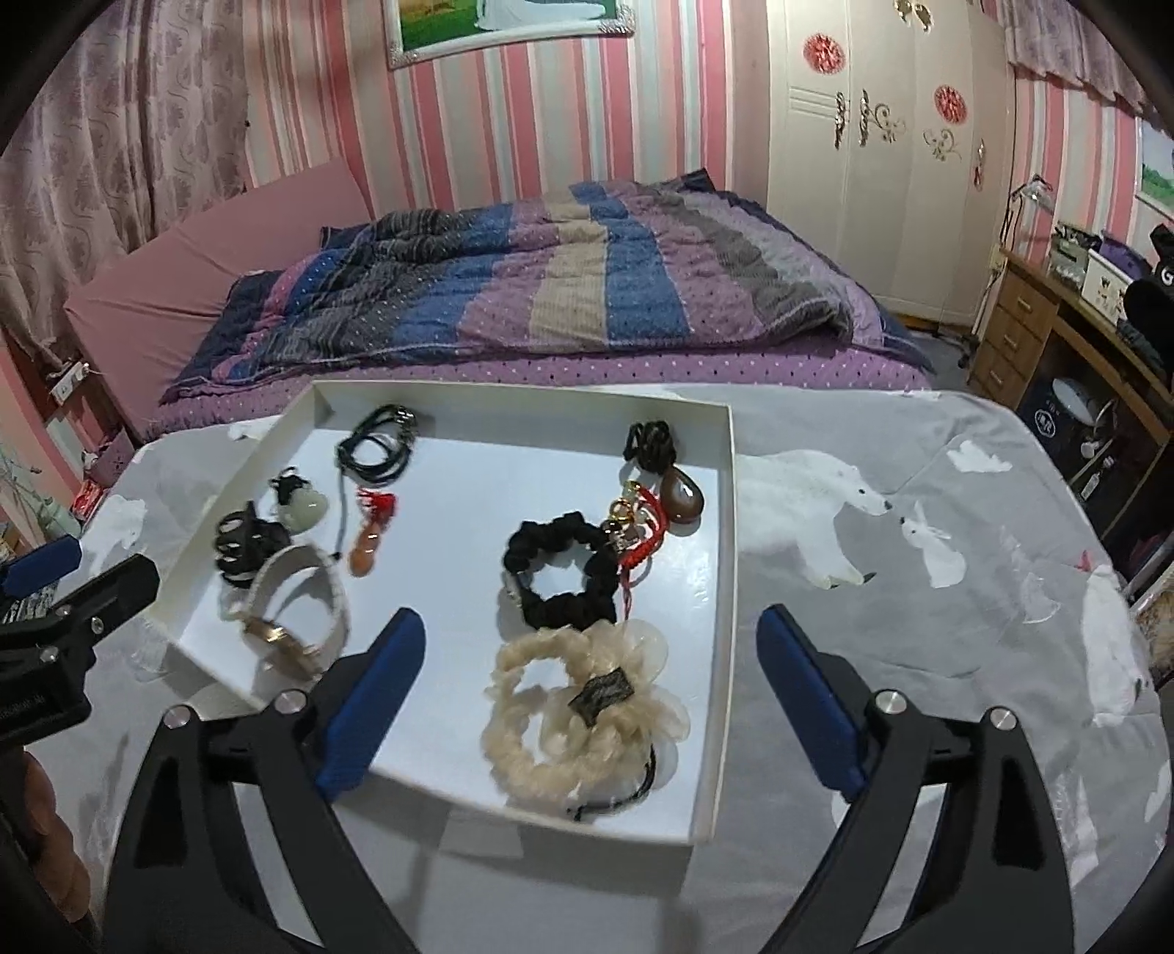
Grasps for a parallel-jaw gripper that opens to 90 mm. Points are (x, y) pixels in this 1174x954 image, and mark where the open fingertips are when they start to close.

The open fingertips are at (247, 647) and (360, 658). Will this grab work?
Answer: Yes

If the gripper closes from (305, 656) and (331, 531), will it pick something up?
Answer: No

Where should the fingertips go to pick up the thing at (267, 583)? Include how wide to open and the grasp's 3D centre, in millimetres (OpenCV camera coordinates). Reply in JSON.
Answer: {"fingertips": [[264, 675], [344, 552]], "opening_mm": 88, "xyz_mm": [-156, 71, 205]}

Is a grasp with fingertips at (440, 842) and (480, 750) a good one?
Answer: Yes

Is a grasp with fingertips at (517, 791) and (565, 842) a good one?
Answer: No

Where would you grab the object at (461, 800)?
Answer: [[489, 835], [503, 781]]

